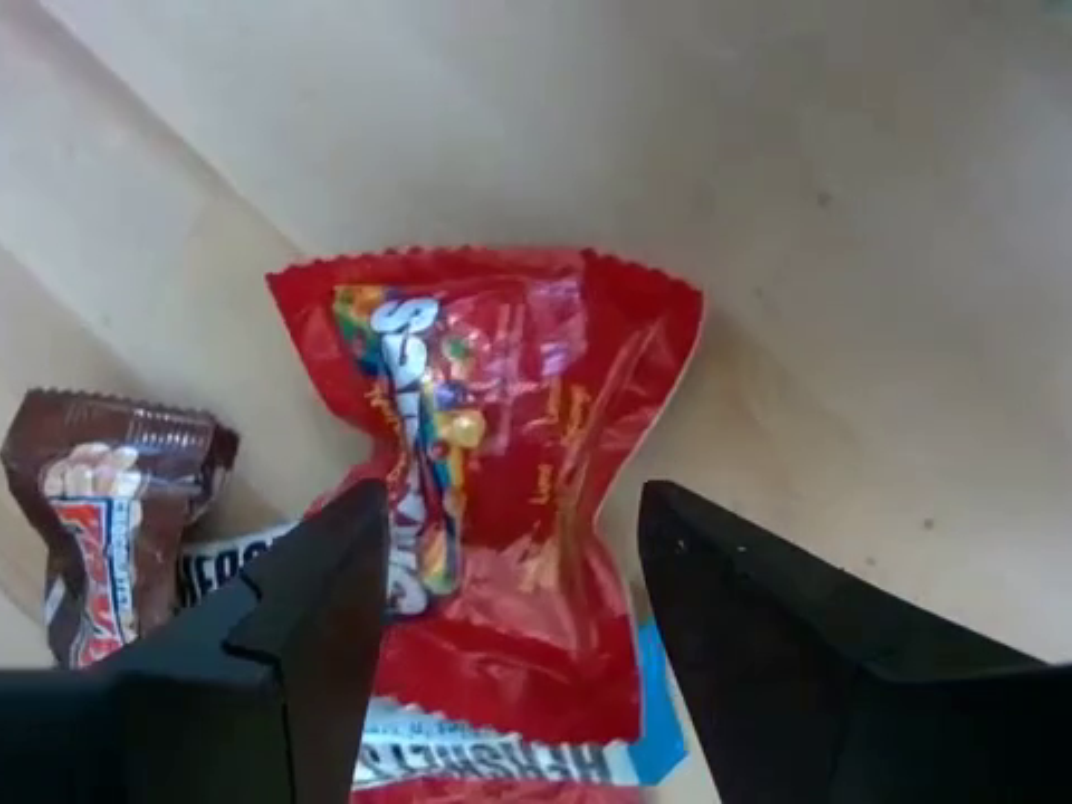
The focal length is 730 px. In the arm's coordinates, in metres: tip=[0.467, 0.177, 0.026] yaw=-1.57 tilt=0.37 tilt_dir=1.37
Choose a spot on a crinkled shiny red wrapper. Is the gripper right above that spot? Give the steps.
Crinkled shiny red wrapper: at (485, 467)
Going straight down, the gripper lands at: (541, 511)
Error right in the image ≈ -0.009 m
Error up in the image ≈ 0.006 m
Image right, in the arm's axes = (cos(yaw), sin(yaw)) = (cos(-1.57), sin(-1.57)) = (0.001, -1.000)
Image up, in the arm's axes = (-sin(yaw), cos(yaw)) = (1.000, 0.001)
Move = error right × image right + error up × image up = -0.009 × (0.001, -1.000) + 0.006 × (1.000, 0.001) = (0.006, 0.009) m
New position = tip + move = (0.467, 0.177) + (0.006, 0.009) = (0.473, 0.186) m
Distance to move = √(0.006² + 0.009²) = 0.011 m
Lined up (within 0.02 m)? 0.011 < 0.02, so yes
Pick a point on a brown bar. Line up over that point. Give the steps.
Brown bar: at (108, 517)
Going straight down, the gripper lands at: (541, 511)
Error right in the image ≈ -0.080 m
Error up in the image ≈ -0.012 m
Image right, in the arm's axes = (cos(yaw), sin(yaw)) = (cos(-1.57), sin(-1.57)) = (0.001, -1.000)
Image up, in the arm's axes = (-sin(yaw), cos(yaw)) = (1.000, 0.001)
Move = error right × image right + error up × image up = -0.080 × (0.001, -1.000) + (-0.012) × (1.000, 0.001) = (-0.012, 0.080) m
New position = tip + move = (0.467, 0.177) + (-0.012, 0.080) = (0.455, 0.257) m
Distance to move = √((-0.012)² + 0.080²) = 0.081 m
Lined up before the move (within 0.02 m)? 0.081 ≥ 0.02, so no
